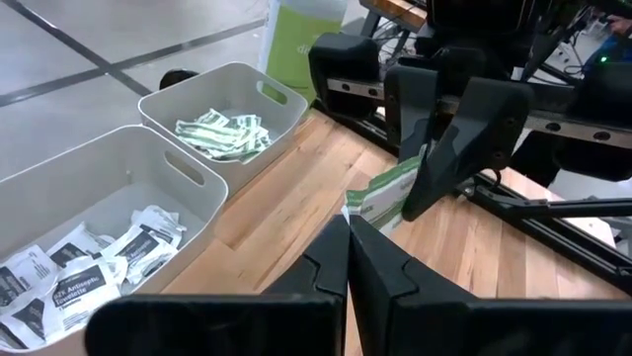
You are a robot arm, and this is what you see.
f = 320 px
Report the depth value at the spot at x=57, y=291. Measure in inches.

9.9 inches

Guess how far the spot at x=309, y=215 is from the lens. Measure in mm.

431 millimeters

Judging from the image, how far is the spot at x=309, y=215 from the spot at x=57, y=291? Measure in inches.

10.6 inches

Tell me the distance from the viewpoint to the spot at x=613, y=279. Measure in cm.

50.7 centimeters

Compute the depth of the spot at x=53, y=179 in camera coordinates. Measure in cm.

29.0 centimeters

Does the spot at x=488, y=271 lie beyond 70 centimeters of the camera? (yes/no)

no

